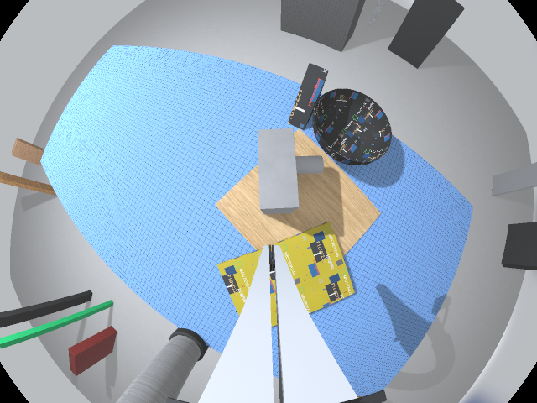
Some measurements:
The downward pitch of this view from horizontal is 82 degrees.
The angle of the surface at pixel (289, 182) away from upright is 90 degrees.
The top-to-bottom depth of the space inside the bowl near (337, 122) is 0.078 metres.
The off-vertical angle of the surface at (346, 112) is 38 degrees.
